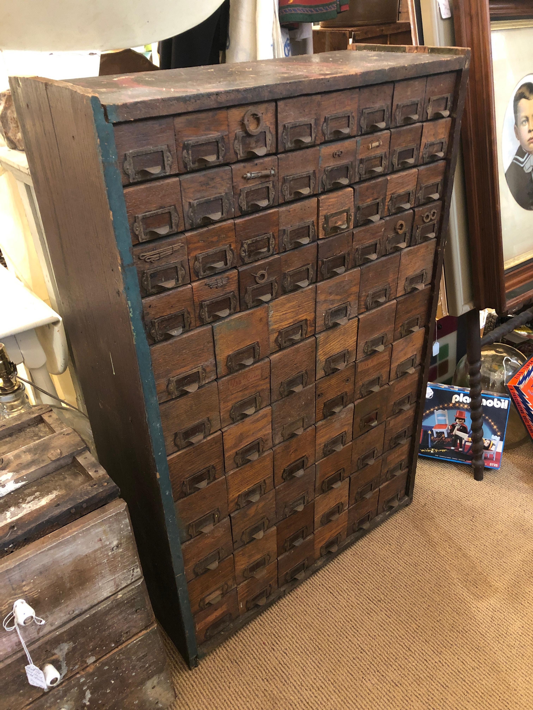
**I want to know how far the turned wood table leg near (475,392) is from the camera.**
84.3 in

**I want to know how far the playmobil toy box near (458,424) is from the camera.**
89.9 in

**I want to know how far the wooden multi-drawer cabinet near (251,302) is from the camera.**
57.1 in

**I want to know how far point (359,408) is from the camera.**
71.5 in

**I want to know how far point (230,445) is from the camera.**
61.5 in

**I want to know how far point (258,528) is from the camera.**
68.0 in

